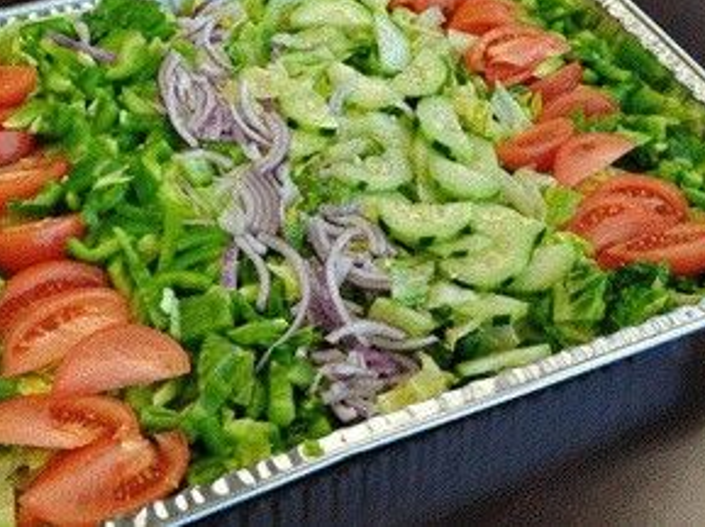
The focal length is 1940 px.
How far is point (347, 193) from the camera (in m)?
0.939
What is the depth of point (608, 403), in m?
0.899
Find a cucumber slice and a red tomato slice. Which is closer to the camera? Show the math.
Cucumber slice: pixel (498, 252), depth: about 91.2 cm
Red tomato slice: pixel (52, 420), depth: about 82.0 cm
Depths: 82.0 < 91.2
Closer to the camera: red tomato slice
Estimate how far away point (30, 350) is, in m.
0.842
